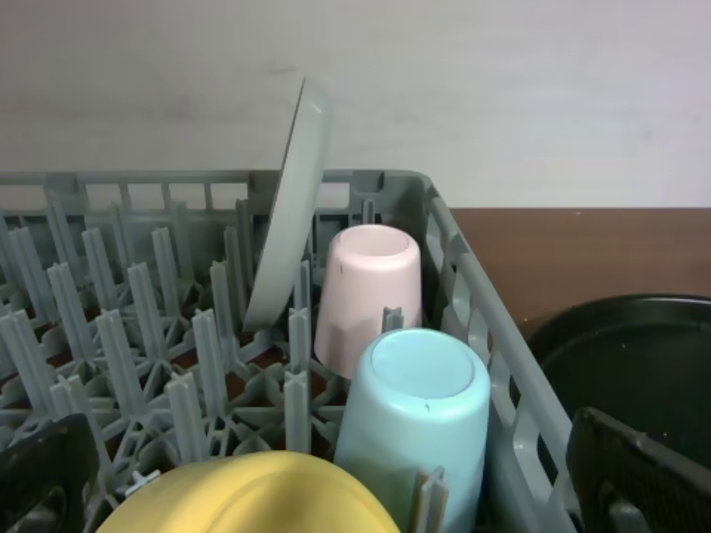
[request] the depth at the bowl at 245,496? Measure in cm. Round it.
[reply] Around 14cm.
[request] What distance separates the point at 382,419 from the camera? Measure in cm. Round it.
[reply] I'd estimate 19cm.
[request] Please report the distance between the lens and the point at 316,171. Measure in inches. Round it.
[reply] That's 10in.
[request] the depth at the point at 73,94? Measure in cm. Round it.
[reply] Depth: 53cm.
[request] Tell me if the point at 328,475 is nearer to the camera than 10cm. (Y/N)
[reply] N.
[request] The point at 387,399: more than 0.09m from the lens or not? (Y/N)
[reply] Y.
